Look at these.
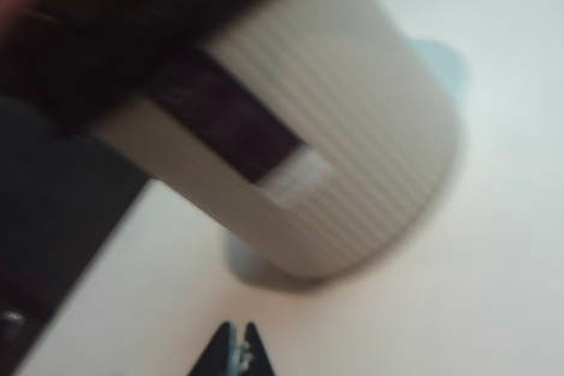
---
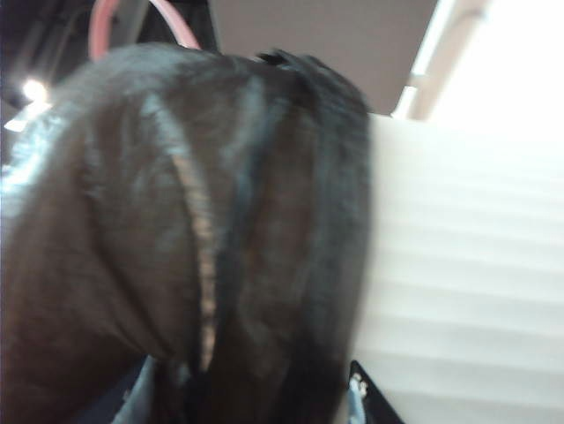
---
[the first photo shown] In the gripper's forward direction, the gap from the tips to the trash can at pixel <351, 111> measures 22.0 cm.
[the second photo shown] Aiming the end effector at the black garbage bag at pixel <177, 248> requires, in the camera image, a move up.
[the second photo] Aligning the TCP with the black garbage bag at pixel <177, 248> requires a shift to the left.
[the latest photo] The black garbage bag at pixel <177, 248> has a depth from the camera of 9.7 cm.
